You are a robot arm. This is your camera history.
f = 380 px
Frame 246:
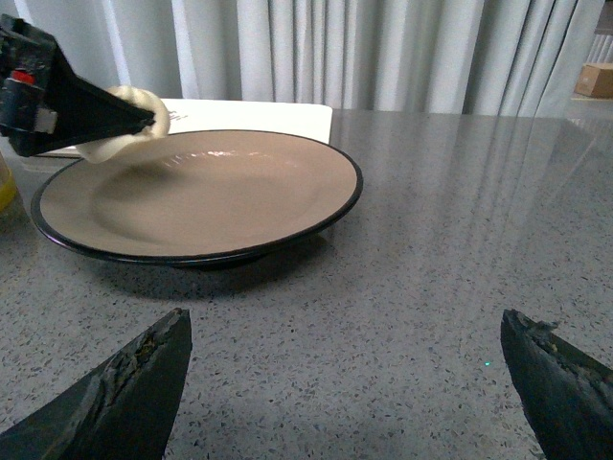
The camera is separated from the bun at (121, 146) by 28 centimeters.
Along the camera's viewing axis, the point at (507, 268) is 27 centimeters out.
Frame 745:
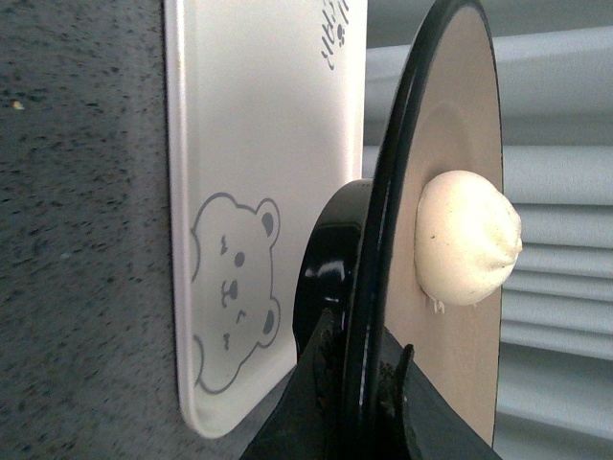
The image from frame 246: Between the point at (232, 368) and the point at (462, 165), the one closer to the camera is the point at (232, 368).
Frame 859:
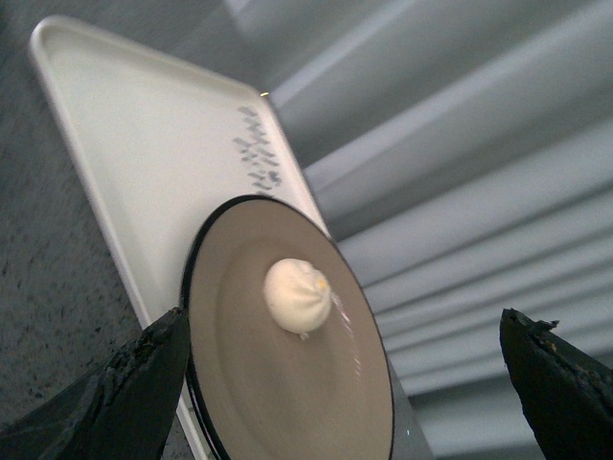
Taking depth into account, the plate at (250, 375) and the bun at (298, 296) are 6 centimeters apart.
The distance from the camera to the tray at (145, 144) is 29 centimeters.
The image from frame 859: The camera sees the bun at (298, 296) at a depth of 27 centimeters.
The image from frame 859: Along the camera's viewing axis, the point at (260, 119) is 47 centimeters out.
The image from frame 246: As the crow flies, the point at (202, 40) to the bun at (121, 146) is 45 centimeters.
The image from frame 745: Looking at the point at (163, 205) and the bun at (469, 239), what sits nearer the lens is the bun at (469, 239).
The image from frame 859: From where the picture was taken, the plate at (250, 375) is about 24 centimeters away.
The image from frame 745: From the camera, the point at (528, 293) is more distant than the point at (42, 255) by 26 centimeters.
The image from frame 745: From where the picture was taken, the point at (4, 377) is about 11 centimeters away.
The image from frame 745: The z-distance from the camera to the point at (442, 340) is 18 centimeters.
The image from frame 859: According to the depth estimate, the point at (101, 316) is 21 centimeters from the camera.
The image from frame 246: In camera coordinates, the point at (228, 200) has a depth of 32 centimeters.
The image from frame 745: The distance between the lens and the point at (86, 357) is 14 centimeters.
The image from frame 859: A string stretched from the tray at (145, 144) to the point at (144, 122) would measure 2 centimeters.
